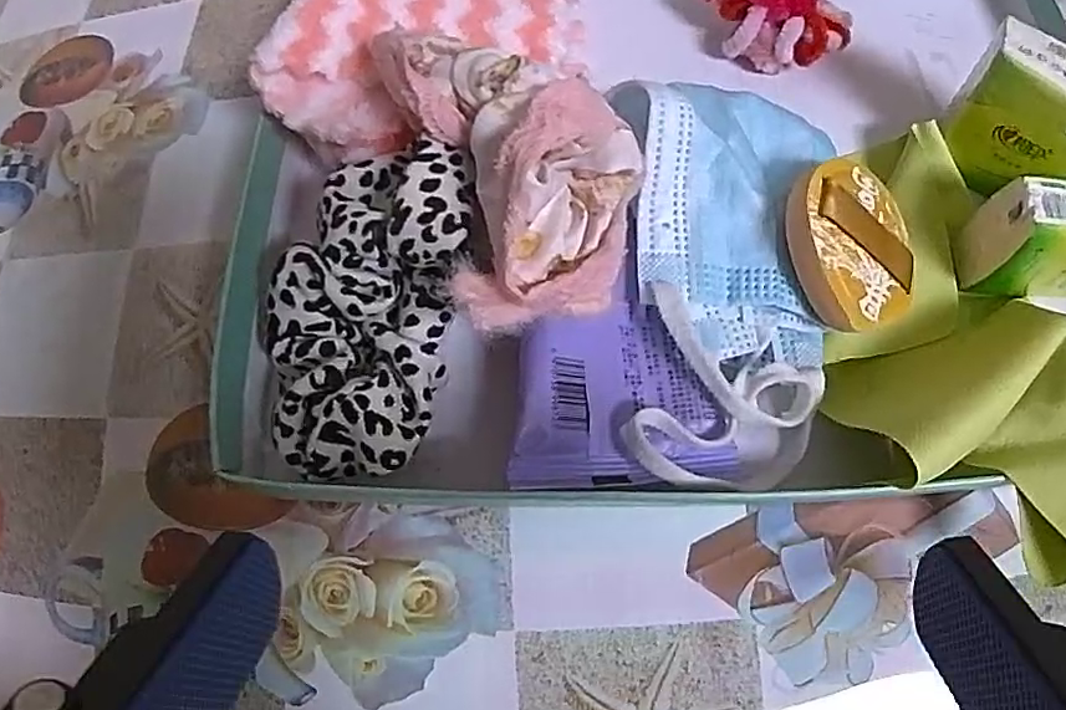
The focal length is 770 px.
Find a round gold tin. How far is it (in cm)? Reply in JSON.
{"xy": [857, 248], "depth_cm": 20.4}
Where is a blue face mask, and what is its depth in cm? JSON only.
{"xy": [720, 198], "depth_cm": 21.4}
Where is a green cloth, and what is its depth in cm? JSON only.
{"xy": [988, 372], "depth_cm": 18.6}
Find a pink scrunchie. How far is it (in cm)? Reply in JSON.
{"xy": [540, 173], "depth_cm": 17.4}
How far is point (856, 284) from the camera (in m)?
0.20
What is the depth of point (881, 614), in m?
0.20
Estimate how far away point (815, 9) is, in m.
0.25
